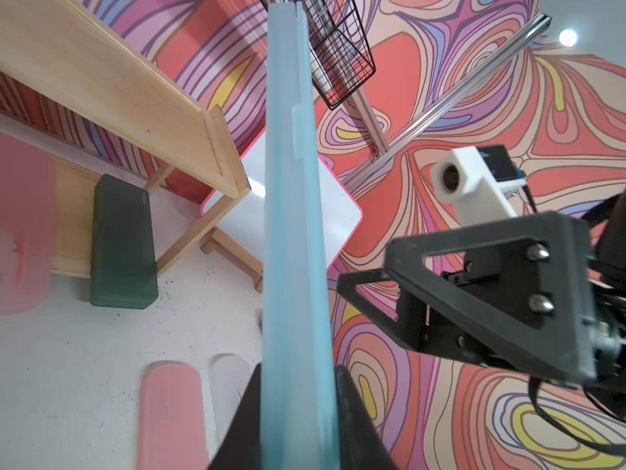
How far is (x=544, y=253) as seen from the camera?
0.382 feet

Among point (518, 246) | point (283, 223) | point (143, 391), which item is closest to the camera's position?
point (283, 223)

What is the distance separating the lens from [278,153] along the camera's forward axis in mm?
96

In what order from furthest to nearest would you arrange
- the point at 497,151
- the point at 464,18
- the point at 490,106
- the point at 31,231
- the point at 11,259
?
the point at 490,106 → the point at 464,18 → the point at 31,231 → the point at 11,259 → the point at 497,151

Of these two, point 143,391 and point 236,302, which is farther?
point 236,302

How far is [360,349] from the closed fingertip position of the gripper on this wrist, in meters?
0.672

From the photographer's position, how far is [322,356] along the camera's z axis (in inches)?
2.76

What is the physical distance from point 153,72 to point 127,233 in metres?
0.201

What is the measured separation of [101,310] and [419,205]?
0.712m

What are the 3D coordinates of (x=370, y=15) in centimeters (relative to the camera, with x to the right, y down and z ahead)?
(11.6, -41.6, 52.9)

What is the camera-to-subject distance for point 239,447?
6.1cm

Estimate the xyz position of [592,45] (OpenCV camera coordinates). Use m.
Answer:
(0.657, -0.418, 0.622)

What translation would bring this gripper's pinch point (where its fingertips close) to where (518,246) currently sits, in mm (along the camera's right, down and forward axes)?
(98, -44, 29)

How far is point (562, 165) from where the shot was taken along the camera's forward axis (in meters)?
0.594

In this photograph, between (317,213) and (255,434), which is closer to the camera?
(255,434)

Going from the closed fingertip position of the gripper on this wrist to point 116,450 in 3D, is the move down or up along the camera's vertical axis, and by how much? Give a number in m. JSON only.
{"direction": "down", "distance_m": 0.155}

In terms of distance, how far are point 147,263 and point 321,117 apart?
50.0cm

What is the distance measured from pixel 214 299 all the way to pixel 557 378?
1.598 ft

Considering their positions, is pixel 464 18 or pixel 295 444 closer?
pixel 295 444

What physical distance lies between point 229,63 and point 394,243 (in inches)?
20.03

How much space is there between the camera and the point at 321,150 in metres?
0.734

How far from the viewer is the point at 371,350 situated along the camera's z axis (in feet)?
2.289

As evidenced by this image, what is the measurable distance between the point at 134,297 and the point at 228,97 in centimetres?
39.2

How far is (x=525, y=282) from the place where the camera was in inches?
4.77

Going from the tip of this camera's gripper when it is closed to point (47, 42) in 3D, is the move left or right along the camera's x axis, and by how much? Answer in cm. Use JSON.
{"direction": "left", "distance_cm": 20.3}

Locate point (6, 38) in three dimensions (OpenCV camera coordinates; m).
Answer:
(-0.200, -0.120, 0.166)

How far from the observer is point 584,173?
571mm
